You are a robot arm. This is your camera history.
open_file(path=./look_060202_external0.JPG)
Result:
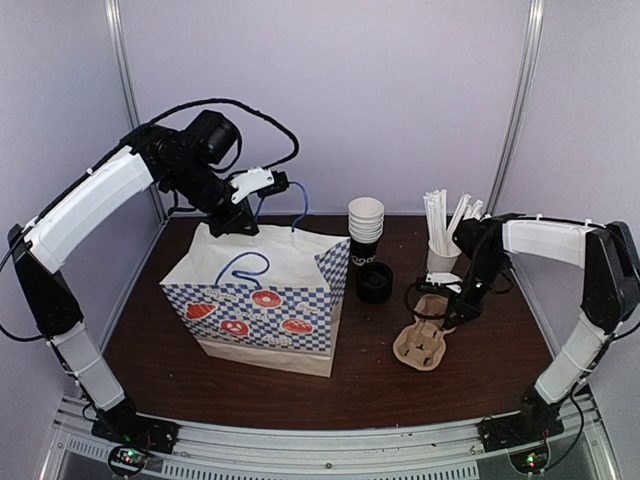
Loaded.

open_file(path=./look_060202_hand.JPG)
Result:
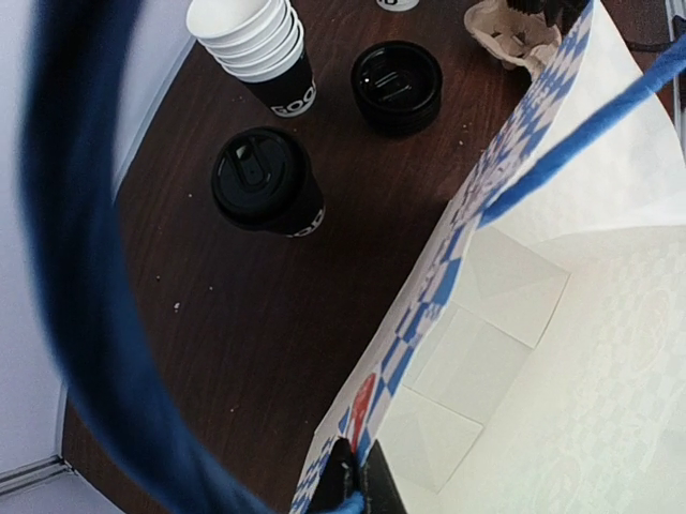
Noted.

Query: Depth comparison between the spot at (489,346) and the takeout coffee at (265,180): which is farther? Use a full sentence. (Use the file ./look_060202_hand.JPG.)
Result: When the spot at (489,346) and the takeout coffee at (265,180) are compared by camera distance, the farther is the spot at (489,346).
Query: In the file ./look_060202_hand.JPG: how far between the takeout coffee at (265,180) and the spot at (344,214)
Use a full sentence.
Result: The estimated distance from the spot at (344,214) to the takeout coffee at (265,180) is 5 inches.
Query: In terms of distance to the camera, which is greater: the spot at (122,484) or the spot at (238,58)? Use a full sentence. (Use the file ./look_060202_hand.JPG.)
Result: Seen from the camera, of the spot at (122,484) and the spot at (238,58) the further one is the spot at (122,484).
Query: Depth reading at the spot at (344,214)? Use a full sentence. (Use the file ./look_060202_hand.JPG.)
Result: The picture puts the spot at (344,214) at a depth of 15 inches.
